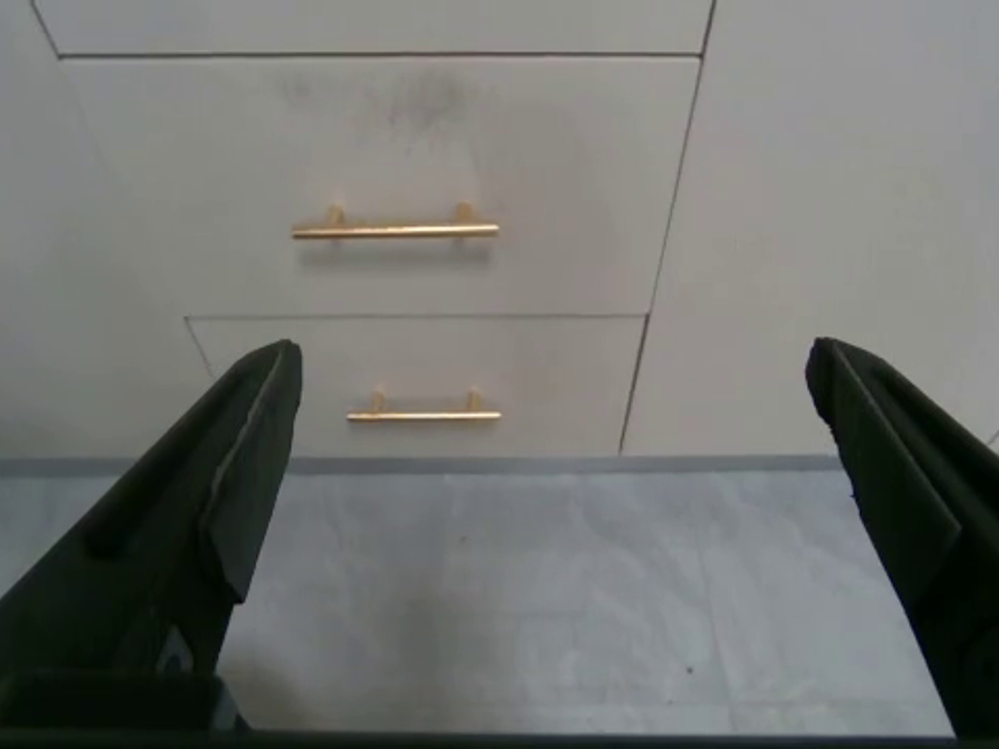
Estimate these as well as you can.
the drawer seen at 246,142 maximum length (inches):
16.0
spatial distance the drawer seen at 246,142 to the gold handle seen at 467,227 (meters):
0.165
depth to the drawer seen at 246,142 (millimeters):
474
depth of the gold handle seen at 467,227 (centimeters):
51.5
